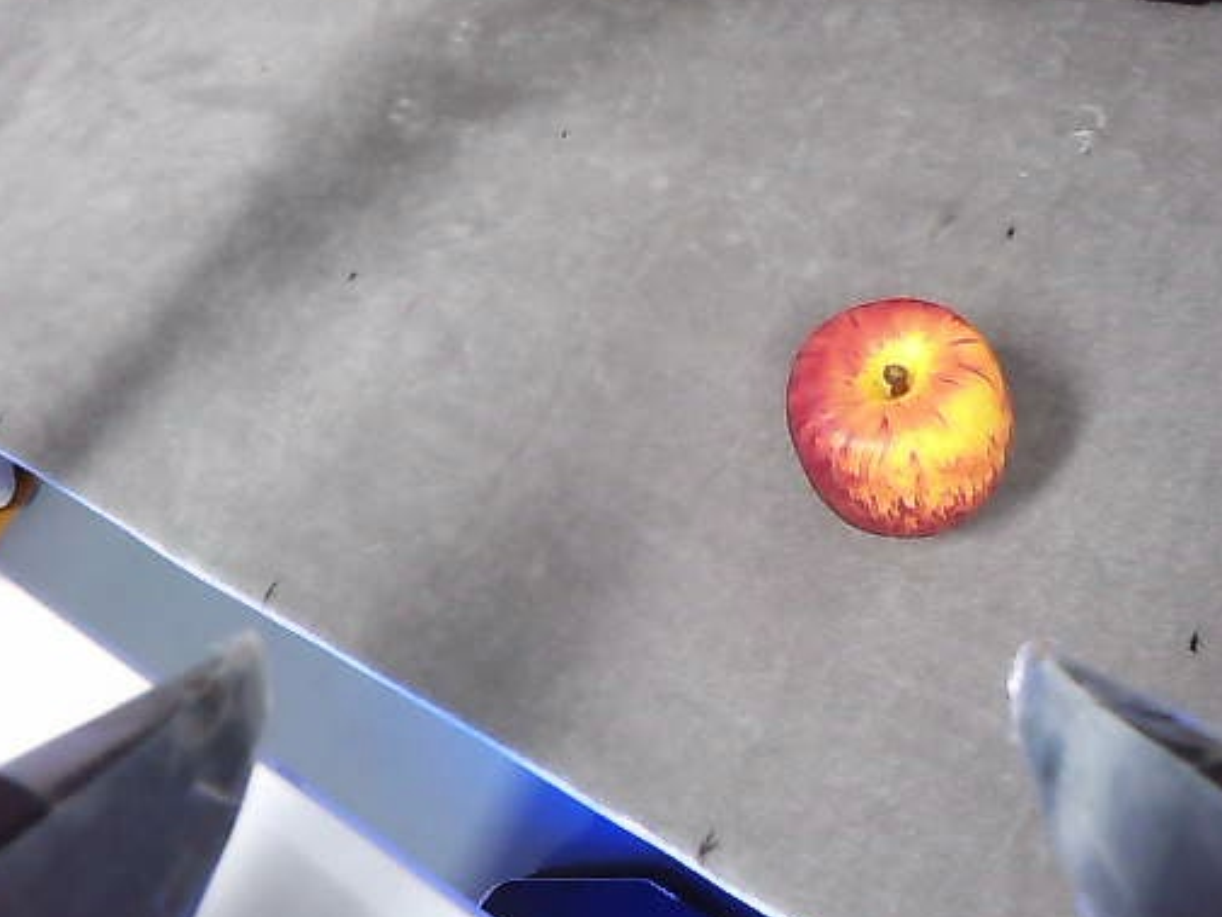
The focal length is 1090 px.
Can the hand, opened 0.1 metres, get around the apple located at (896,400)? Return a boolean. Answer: True
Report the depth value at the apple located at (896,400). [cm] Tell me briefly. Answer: The apple located at (896,400) sits 33.1 centimetres from the camera.
